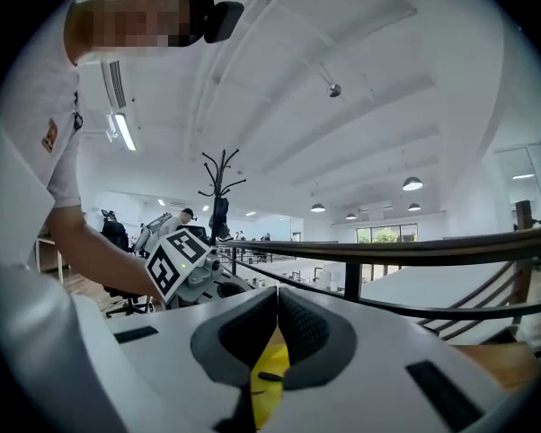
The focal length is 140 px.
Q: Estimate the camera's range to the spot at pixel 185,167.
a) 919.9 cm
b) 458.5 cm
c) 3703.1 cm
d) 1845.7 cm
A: b
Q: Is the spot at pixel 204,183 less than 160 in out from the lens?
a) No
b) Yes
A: a
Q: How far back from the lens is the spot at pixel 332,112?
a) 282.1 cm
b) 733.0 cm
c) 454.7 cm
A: a
